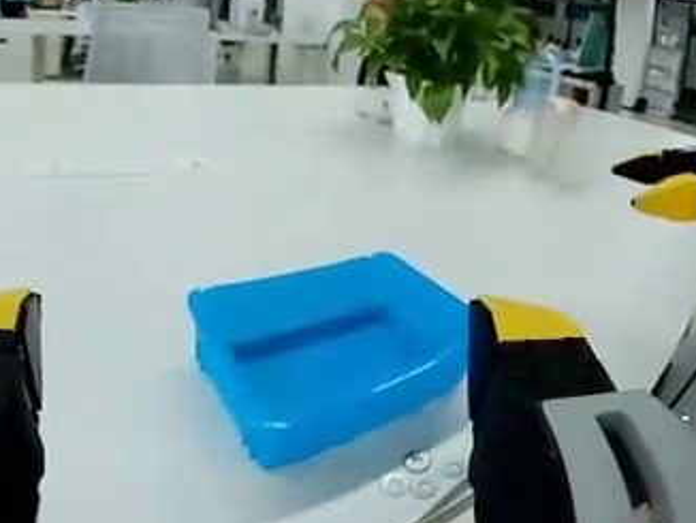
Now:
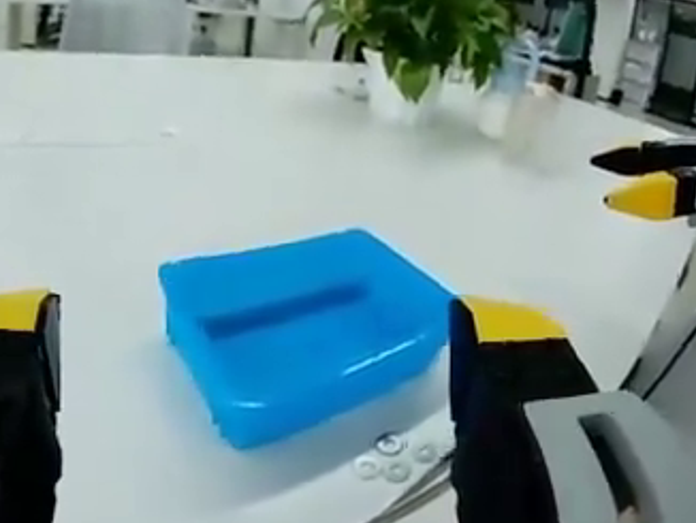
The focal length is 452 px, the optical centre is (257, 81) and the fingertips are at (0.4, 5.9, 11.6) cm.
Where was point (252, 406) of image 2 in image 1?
[281, 426]
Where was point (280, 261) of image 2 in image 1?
[308, 286]
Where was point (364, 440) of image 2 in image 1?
[391, 458]
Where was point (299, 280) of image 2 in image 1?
[327, 304]
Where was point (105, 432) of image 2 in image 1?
[135, 453]
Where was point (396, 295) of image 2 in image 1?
[422, 316]
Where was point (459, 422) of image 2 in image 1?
[476, 420]
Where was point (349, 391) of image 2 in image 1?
[375, 410]
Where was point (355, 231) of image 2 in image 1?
[382, 255]
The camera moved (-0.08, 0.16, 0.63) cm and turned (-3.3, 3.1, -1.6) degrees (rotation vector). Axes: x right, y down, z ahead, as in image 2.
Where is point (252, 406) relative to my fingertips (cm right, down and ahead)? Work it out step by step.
In image 1: (281, 426)
Lens distortion: too large to triangulate
Estimated depth ≈ 16.5 cm
Right of the camera ≈ -0.2 cm
Down from the camera ≈ 14.6 cm
Offset = (right, down, depth) - fingertips = (-0.2, 14.6, 16.5) - (0.4, 5.9, 11.6) = (-0.6, 8.7, 4.9) cm
Between the fingers? no
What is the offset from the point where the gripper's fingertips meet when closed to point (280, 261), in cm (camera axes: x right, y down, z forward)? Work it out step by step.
In image 1: (308, 286)
Lens distortion: too large to triangulate
Estimated depth ≈ 30.0 cm
Right of the camera ≈ 1.6 cm
Down from the camera ≈ 12.6 cm
Offset = (right, down, depth) - fingertips = (1.6, 12.6, 30.0) - (0.4, 5.9, 11.6) = (1.2, 6.7, 18.4) cm
Between the fingers? no
